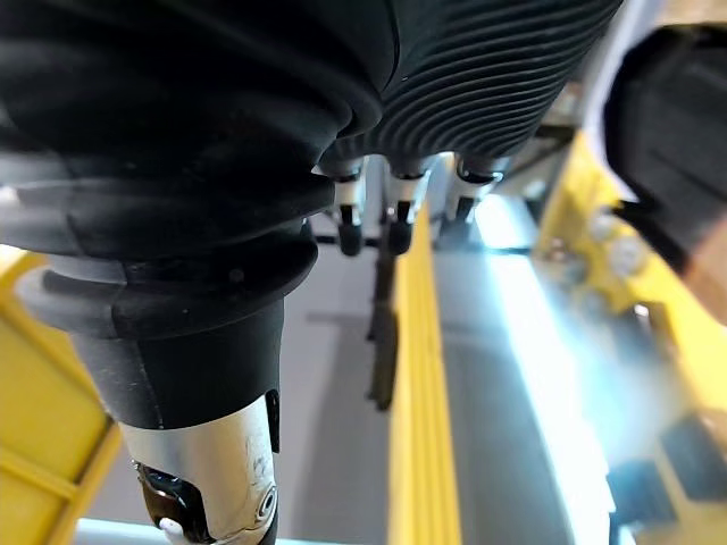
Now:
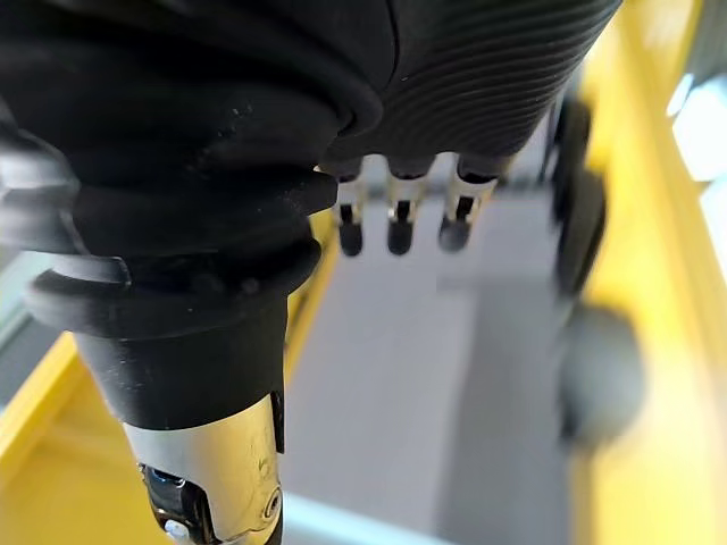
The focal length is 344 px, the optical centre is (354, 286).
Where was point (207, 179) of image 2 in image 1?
on the gripper
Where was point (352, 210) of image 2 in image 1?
on the gripper
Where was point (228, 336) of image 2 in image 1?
on the gripper
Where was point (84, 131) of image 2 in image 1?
on the gripper
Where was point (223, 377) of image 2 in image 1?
on the gripper
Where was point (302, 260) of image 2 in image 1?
on the gripper
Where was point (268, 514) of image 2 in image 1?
on the gripper
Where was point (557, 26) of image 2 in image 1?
on the gripper
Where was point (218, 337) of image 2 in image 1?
on the gripper
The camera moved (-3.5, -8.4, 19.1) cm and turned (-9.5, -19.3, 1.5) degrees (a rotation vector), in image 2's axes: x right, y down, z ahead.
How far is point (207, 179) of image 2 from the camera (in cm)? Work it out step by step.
In image 1: it moves with the camera, so can't triangulate
Depth ~ 5.3 cm
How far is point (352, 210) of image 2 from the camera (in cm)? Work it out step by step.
In image 1: it moves with the camera, so can't triangulate
Depth ~ 15.5 cm
